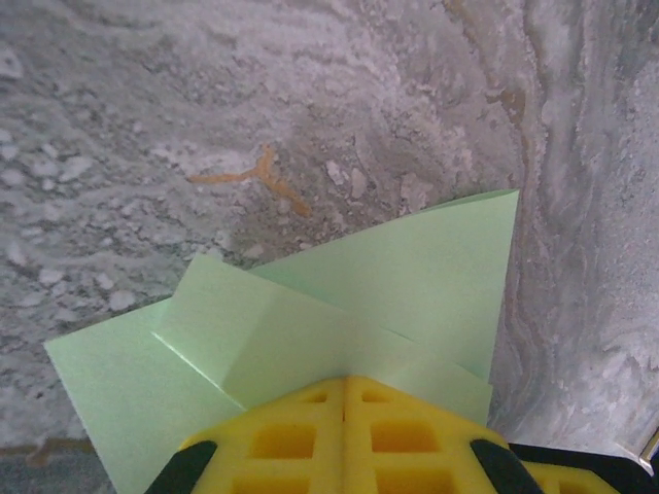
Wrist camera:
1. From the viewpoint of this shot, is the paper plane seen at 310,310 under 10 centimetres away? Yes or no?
yes
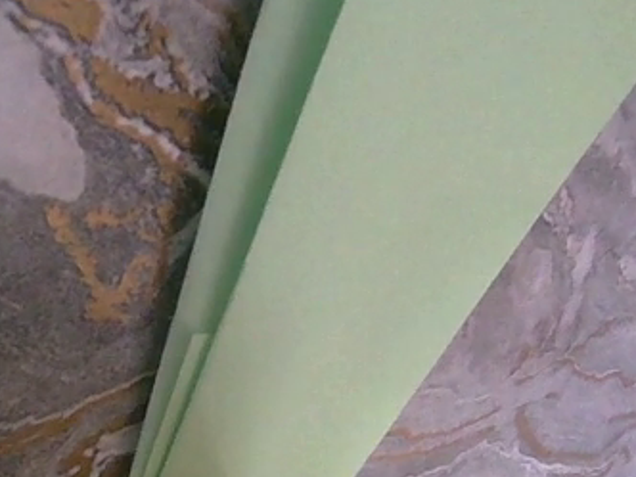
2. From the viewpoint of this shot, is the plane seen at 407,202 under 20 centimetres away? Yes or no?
yes
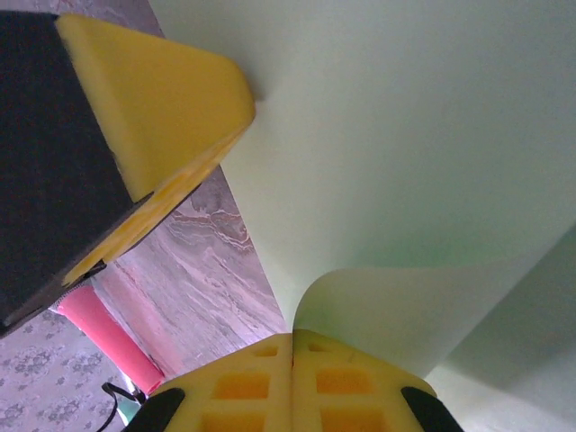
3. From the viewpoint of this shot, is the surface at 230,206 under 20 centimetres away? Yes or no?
yes
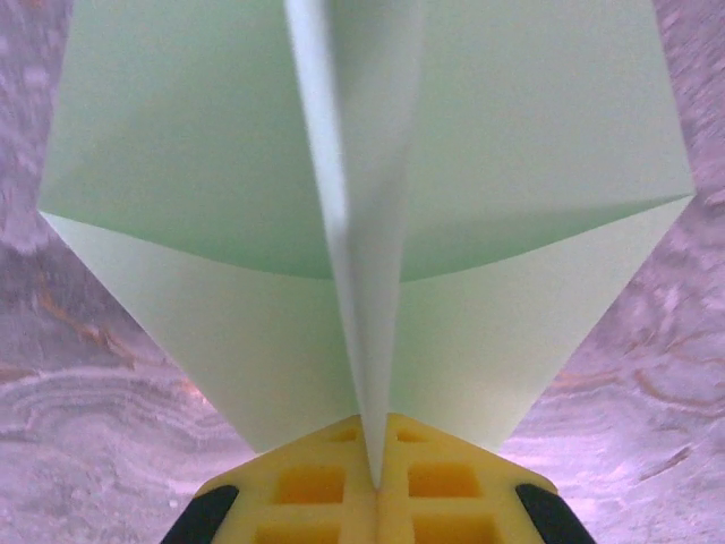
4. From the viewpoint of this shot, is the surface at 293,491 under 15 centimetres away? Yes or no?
yes
